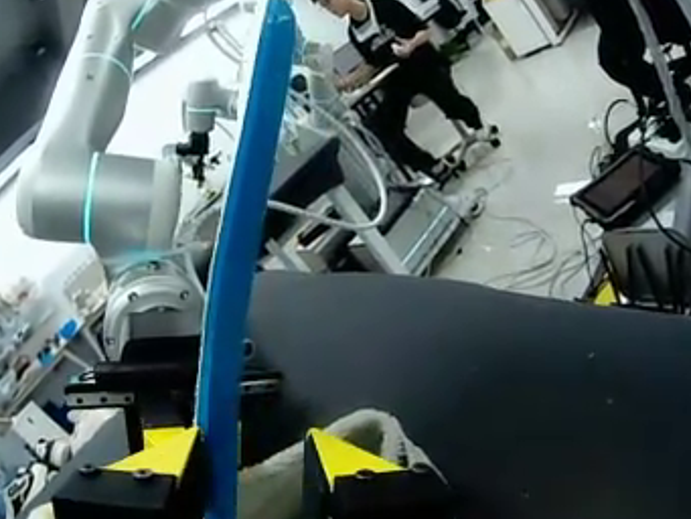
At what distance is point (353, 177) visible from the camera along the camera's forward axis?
1.861m

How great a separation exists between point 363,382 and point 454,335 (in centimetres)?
6.8

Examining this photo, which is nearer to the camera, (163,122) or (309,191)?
(309,191)

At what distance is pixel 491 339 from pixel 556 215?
1.592 metres

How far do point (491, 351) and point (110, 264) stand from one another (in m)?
0.350

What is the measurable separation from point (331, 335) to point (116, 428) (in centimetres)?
38.4

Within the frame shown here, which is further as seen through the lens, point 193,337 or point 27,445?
point 27,445

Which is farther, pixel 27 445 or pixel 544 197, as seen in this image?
pixel 27 445

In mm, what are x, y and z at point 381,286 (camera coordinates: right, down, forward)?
(31, 23, 362)

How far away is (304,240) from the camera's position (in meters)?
2.268

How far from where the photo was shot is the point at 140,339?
0.789 ft

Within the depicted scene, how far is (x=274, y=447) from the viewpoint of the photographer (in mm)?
273

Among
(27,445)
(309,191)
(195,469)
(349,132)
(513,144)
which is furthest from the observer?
(27,445)

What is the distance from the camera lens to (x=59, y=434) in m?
2.880

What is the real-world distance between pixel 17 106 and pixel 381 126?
383.3 cm

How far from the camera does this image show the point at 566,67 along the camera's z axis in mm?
2654

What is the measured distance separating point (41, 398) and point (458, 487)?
4.790 meters

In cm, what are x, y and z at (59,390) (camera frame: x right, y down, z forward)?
(-293.1, 137.6, 359.2)

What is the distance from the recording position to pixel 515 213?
1814 millimetres

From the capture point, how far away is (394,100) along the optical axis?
238.7cm

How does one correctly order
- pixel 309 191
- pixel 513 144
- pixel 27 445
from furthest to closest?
pixel 27 445
pixel 513 144
pixel 309 191

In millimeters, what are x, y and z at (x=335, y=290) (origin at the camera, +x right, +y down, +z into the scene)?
(-10, 30, 417)

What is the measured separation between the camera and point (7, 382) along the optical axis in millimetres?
3383
